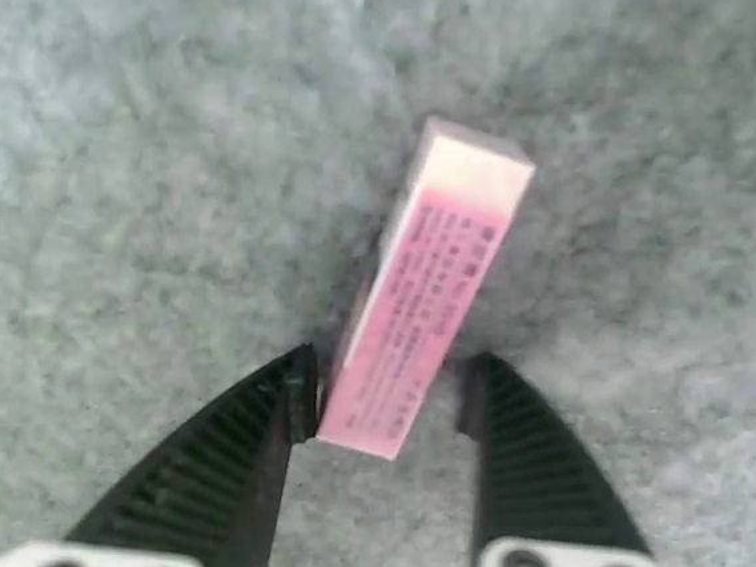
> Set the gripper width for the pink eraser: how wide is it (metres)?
Best guess: 0.017 m.
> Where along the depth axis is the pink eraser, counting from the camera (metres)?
About 0.100 m from the camera.
